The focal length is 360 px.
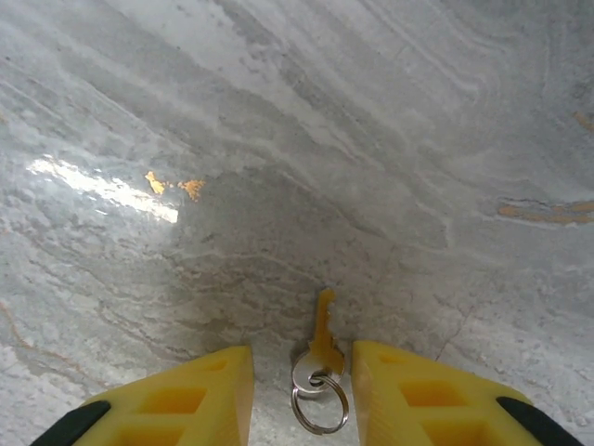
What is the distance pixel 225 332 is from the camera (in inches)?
3.50

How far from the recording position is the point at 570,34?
0.213 feet

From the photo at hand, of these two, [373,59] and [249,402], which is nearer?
[373,59]

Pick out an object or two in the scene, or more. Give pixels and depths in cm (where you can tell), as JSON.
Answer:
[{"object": "brass key", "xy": [323, 336], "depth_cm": 8.9}, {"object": "steel ring", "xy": [320, 407]}]

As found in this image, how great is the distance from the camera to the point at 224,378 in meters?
0.073

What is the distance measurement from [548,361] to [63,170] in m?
0.126

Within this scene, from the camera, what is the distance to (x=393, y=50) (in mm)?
65

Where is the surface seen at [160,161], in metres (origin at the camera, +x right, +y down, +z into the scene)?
(-0.027, -0.012, 0.072)

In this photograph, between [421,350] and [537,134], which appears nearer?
[537,134]

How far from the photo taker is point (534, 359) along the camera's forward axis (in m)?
0.095

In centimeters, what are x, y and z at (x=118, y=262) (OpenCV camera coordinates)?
(-4.0, 0.9, 8.0)

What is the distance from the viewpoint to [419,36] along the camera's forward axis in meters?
0.064

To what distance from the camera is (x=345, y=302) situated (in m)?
0.086

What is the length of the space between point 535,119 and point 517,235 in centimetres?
2.5

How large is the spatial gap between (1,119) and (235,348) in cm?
6.7

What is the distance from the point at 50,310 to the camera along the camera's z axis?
0.085m
